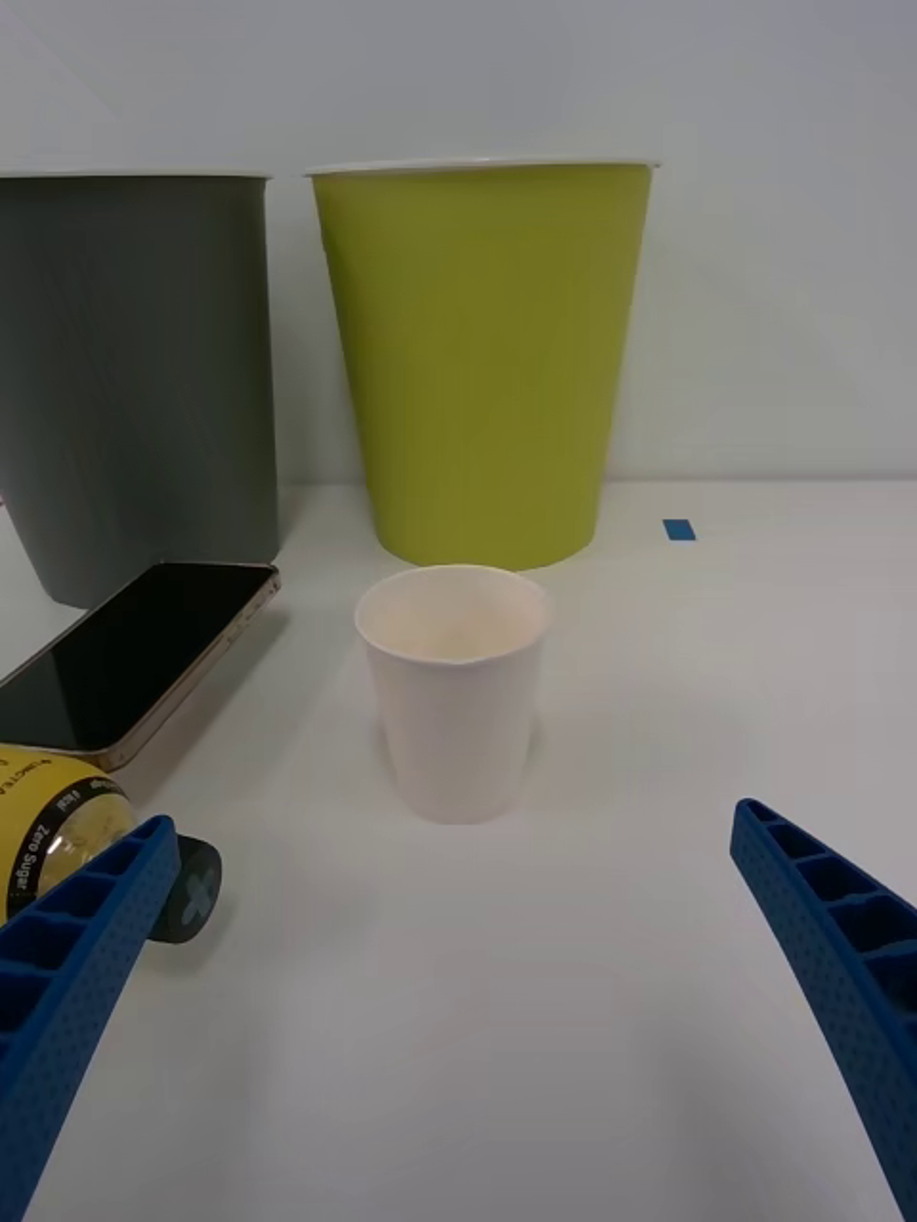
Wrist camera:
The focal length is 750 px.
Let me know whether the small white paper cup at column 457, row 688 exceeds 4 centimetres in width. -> Yes
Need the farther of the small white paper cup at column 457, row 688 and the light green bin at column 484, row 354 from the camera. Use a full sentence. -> Between the light green bin at column 484, row 354 and the small white paper cup at column 457, row 688, the one that lies farther from the camera is the light green bin.
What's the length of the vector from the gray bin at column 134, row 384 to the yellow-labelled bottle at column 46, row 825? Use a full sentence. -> The 3D distance between the gray bin at column 134, row 384 and the yellow-labelled bottle at column 46, row 825 comes to 24.8 centimetres.
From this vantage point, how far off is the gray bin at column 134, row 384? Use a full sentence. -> The z-distance from the camera to the gray bin at column 134, row 384 is 38.0 centimetres.
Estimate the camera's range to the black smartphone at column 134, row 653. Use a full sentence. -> The camera is separated from the black smartphone at column 134, row 653 by 32.7 centimetres.
